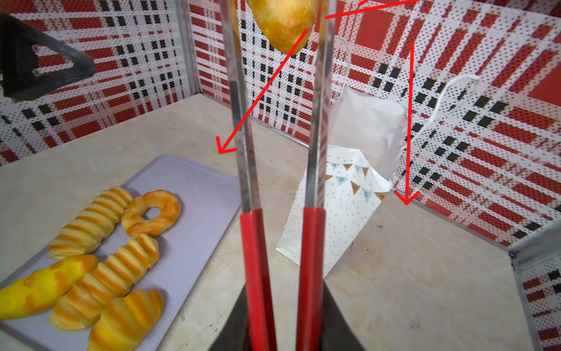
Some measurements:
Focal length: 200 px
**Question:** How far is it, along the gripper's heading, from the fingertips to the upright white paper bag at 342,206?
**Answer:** Approx. 0.159 metres.

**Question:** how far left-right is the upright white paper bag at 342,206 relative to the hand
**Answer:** Estimate: 0.083 metres to the right.

